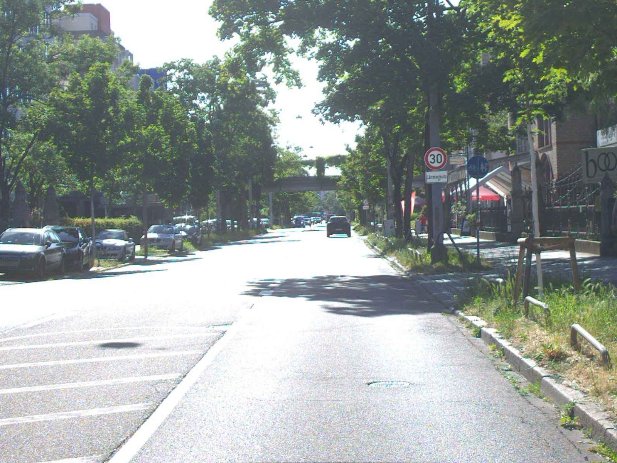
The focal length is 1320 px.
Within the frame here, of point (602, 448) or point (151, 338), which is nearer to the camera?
point (602, 448)

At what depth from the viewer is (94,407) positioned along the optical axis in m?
10.0

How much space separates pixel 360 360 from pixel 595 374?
3053 mm

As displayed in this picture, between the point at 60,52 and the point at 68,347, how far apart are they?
5416 centimetres

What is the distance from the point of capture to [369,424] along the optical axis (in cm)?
923

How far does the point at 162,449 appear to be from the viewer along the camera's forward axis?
324 inches

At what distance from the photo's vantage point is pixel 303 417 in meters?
9.42

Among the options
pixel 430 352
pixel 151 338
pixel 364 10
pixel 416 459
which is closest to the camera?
pixel 416 459

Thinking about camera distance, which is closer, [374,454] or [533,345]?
[374,454]

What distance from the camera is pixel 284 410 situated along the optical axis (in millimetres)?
9861

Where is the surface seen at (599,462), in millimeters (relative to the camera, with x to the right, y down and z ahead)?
(1728, 1366, 7841)

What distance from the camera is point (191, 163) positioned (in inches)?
2903

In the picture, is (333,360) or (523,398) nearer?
(523,398)

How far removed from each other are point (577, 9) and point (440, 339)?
5.82 metres

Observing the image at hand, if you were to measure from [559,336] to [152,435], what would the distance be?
5655 mm

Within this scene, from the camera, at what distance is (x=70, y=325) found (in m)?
17.2

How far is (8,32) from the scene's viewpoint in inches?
2553

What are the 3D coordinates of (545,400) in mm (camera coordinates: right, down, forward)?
(1886, 1339, 10513)

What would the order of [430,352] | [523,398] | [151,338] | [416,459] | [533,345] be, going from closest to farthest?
[416,459]
[523,398]
[533,345]
[430,352]
[151,338]

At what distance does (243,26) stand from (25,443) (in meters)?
28.9

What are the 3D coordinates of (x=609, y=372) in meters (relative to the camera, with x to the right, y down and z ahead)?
(2.32, 1.08, 10.16)

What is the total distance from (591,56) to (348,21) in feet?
102

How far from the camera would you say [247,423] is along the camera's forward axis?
9.22m
